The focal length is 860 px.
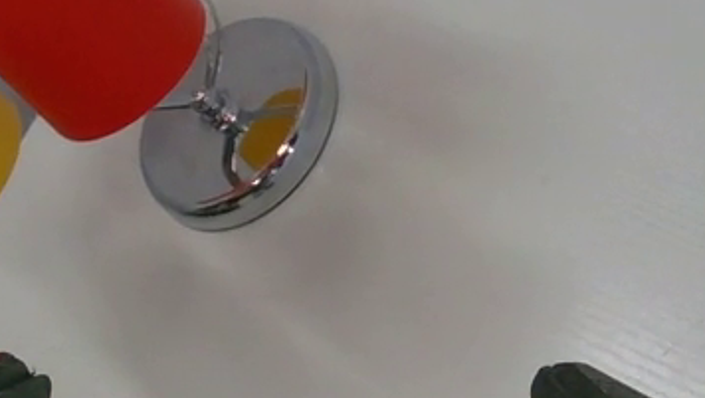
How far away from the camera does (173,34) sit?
1.109ft

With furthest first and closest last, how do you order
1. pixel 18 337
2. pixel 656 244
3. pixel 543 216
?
pixel 18 337
pixel 543 216
pixel 656 244

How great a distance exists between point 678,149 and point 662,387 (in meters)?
0.115

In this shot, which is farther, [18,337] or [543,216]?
[18,337]

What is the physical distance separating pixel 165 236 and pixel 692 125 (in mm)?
324

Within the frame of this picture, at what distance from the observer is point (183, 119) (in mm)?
563

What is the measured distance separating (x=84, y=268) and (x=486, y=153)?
0.295 m

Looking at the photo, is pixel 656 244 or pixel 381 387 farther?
pixel 381 387

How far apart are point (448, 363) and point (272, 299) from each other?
0.121 metres

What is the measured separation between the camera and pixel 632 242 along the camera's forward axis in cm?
40.6

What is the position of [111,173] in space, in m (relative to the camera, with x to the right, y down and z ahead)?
(-0.175, -0.018, 0.614)

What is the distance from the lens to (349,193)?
501 mm

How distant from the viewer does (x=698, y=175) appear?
1.330 ft

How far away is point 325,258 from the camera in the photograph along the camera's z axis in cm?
48.8

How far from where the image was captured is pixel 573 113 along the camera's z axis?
17.77 inches

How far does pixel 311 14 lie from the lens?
0.580 meters

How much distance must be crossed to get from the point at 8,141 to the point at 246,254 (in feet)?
0.589

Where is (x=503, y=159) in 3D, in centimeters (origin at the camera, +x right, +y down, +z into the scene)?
(7.9, -2.0, 46.0)

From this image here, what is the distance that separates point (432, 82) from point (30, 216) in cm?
33.3

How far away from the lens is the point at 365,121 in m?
0.518

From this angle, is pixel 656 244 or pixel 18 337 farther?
pixel 18 337

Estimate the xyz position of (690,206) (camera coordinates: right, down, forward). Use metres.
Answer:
(0.154, 0.004, 0.401)

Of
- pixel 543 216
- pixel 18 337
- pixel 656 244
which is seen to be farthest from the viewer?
pixel 18 337
